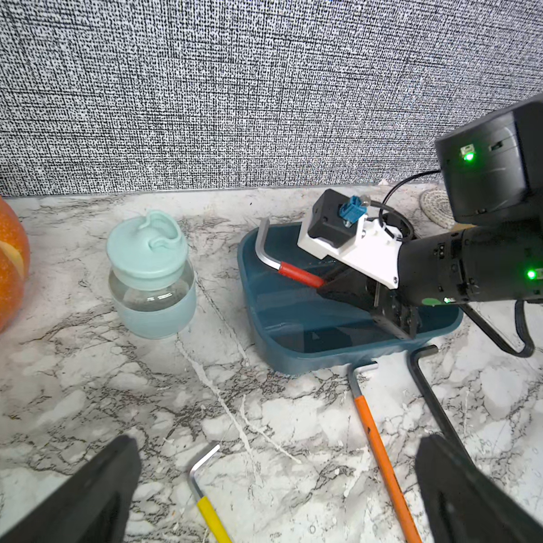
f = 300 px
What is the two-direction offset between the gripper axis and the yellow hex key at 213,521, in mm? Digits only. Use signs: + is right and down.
[-46, +177]
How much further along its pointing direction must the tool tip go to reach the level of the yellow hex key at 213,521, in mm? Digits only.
68
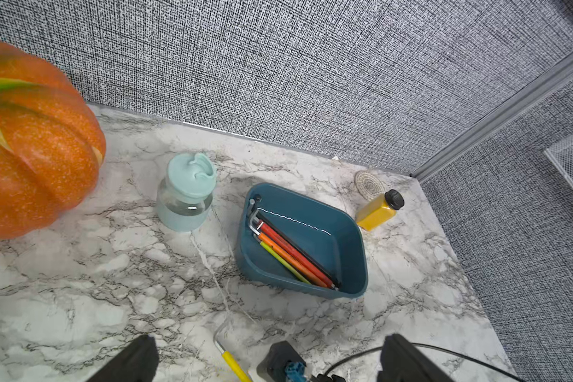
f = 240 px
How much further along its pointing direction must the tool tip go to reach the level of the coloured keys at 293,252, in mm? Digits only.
297
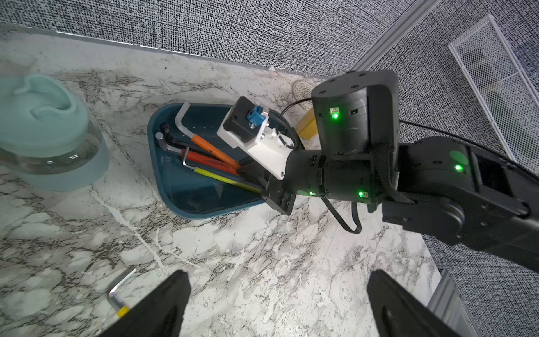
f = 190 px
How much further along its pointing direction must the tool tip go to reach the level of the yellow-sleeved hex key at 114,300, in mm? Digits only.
67
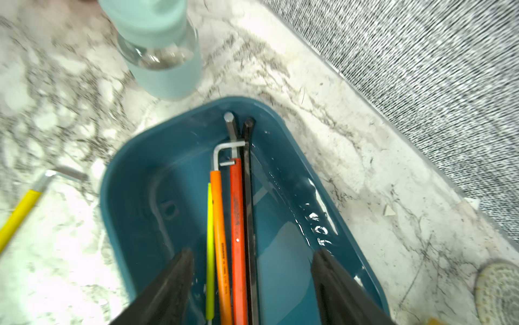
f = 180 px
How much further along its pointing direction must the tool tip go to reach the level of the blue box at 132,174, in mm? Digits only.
81
